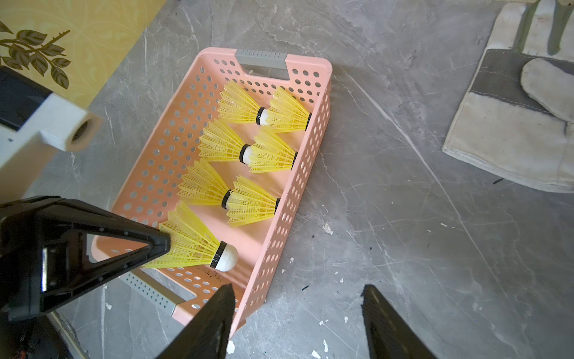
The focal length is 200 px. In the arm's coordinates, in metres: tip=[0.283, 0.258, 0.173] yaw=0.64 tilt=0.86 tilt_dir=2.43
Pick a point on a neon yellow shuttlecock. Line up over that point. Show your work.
Neon yellow shuttlecock: at (196, 248)
Going straight down, the gripper lands at: (327, 278)
Error right in the image ≈ -0.104 m
Error up in the image ≈ 0.025 m
Image right, in the arm's axes = (cos(yaw), sin(yaw)) = (cos(0.64), sin(0.64)) = (0.802, 0.597)
Image up, in the arm's axes = (-sin(yaw), cos(yaw)) = (-0.597, 0.802)
Move = error right · image right + error up · image up = -0.104 · (0.802, 0.597) + 0.025 · (-0.597, 0.802) = (-0.098, -0.042) m
Goal = tip + move = (0.283, 0.258) + (-0.098, -0.042) = (0.185, 0.216) m
Distance to move = √((-0.098)² + (-0.042)²) = 0.107 m
Lined up to begin with (within 0.02 m)? 0.107 ≥ 0.02, so no
